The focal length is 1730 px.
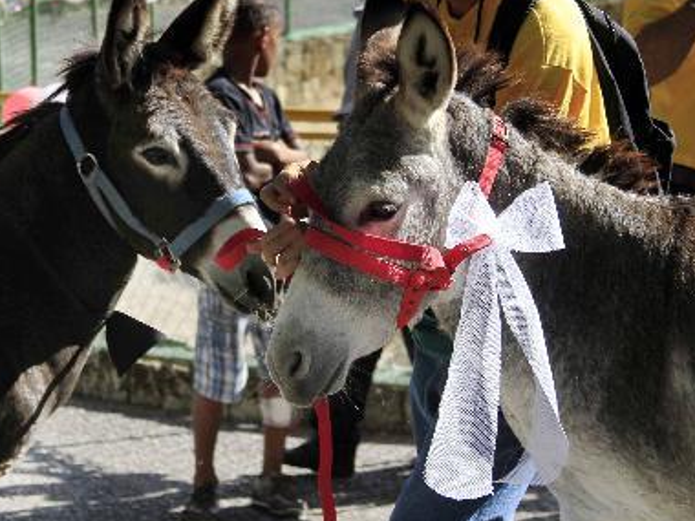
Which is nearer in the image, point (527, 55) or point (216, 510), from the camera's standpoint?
point (527, 55)

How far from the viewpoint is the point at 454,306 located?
13.3 feet

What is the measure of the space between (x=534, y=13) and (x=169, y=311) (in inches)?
194

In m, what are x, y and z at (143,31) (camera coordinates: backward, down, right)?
(-4.80, -0.64, -0.57)

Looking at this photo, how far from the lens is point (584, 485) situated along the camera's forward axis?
13.3 feet

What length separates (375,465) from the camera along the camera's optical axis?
317 inches

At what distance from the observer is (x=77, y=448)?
8.38 meters

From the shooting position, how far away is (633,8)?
20.9 ft

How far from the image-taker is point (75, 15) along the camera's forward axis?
13268mm

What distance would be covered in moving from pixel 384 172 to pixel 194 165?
3.36 ft

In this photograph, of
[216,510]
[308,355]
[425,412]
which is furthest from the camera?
[216,510]

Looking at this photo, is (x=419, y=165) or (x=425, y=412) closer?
(x=419, y=165)

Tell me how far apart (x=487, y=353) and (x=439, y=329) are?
0.52m

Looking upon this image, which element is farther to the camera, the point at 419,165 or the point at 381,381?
the point at 381,381

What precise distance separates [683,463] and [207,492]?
12.3 ft

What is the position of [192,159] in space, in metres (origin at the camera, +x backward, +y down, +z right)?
(-4.79, -0.28, -0.43)

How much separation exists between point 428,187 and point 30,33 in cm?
889

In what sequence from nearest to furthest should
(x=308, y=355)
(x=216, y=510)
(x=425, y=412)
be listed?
(x=308, y=355) → (x=425, y=412) → (x=216, y=510)

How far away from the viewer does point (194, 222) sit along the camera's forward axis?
15.7 feet

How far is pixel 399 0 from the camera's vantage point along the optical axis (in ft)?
14.7

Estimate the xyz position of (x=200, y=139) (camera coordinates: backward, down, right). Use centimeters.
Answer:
(-481, -34, -41)

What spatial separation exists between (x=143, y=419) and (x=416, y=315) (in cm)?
508

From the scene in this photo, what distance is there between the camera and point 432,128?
3.92m
